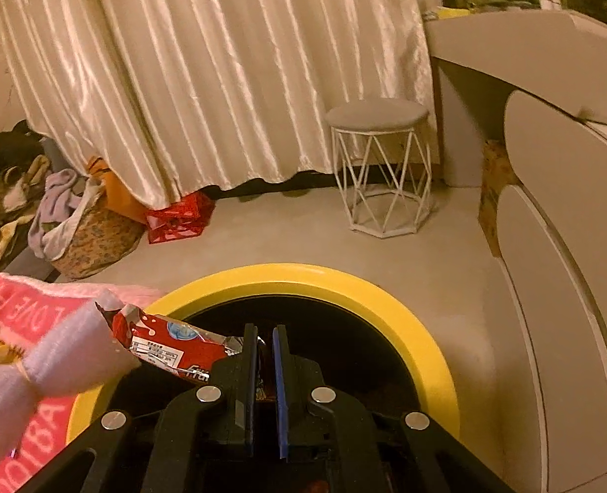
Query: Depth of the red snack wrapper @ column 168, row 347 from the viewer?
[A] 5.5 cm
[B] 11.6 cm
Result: B
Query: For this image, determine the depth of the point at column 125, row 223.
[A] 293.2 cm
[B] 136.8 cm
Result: B
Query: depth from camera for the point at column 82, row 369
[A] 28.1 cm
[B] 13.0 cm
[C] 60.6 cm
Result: B
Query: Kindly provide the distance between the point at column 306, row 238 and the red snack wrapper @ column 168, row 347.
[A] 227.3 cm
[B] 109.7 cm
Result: B
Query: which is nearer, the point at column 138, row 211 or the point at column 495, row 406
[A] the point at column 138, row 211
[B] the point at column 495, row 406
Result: B
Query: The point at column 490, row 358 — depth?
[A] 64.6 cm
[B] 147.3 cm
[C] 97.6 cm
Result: A
